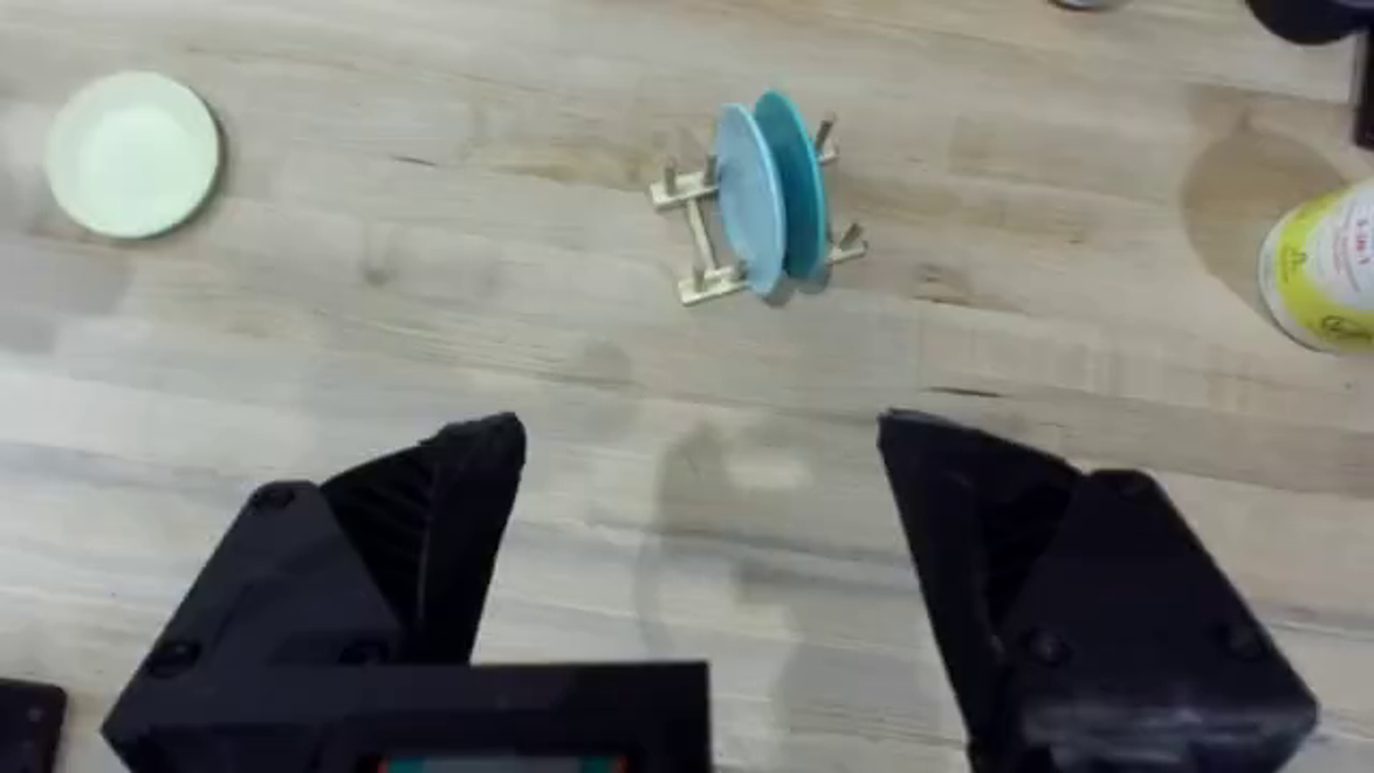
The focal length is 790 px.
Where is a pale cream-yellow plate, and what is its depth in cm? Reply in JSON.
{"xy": [136, 151], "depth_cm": 53.5}
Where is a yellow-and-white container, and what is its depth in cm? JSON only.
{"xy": [1321, 265], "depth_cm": 47.9}
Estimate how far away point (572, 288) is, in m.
0.531
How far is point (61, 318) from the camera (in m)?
0.527
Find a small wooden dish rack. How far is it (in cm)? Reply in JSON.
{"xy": [698, 239], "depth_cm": 52.5}
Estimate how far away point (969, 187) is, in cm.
53.9
